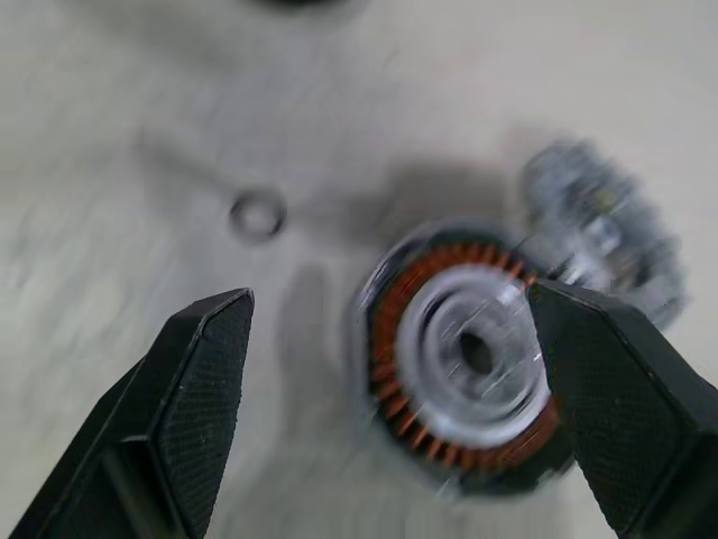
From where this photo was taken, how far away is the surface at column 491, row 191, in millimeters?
192mm

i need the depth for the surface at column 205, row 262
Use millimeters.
153mm

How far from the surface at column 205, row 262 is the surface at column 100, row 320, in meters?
0.037m

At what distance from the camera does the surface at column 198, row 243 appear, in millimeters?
154mm

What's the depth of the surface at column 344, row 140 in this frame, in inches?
7.2in

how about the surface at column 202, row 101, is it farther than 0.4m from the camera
no

